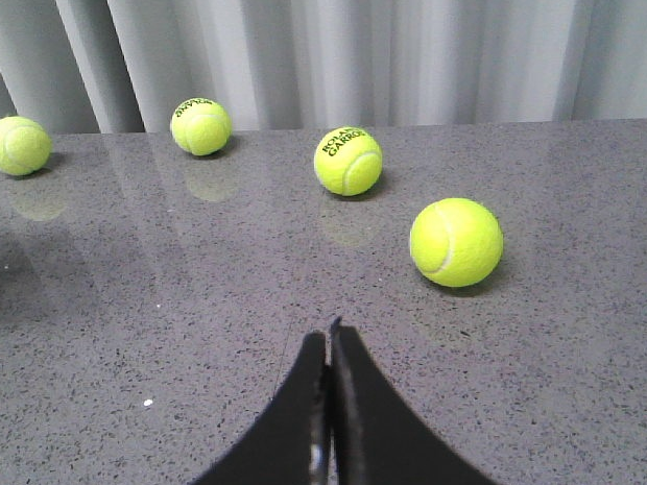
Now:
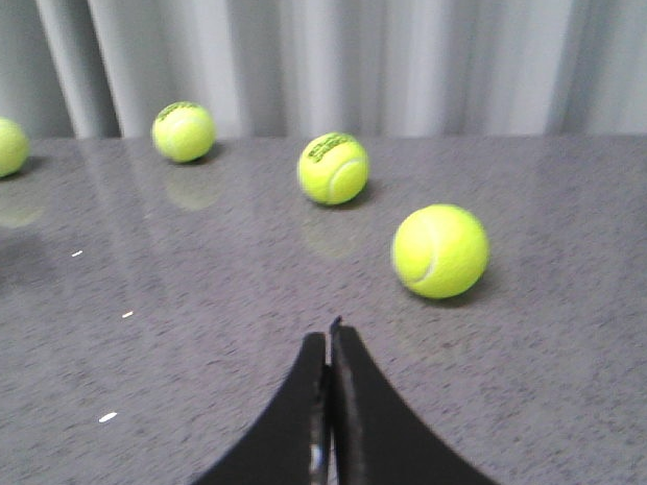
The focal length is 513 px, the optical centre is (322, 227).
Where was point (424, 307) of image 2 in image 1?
[442, 295]
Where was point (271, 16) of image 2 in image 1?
[285, 9]
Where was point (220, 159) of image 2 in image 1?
[238, 152]
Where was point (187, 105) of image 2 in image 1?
[202, 101]
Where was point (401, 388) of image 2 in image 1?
[421, 375]
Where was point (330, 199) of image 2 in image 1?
[346, 191]
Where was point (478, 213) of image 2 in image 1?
[493, 202]
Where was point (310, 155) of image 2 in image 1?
[326, 149]
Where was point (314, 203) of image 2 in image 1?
[331, 195]
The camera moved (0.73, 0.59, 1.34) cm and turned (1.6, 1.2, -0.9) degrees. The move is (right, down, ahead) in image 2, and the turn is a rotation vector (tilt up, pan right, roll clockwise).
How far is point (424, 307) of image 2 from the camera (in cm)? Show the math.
Match in image 1: (442, 295)
Lens distortion: small
Without the rotation = (442, 295) rotated by (-1.6, -1.2, 0.9) degrees = (430, 311)
Shift in x = 430 - 424 = 6 px, too small to triangulate
Estimated depth ~ 37.3 cm
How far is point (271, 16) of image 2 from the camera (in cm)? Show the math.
Match in image 1: (285, 9)
Lens distortion: small
Without the rotation = (285, 9) rotated by (-1.6, -1.2, 0.9) degrees = (278, 25)
Shift in y = 25 - 16 = 9 px, too small to triangulate
Estimated depth ~ 61.1 cm
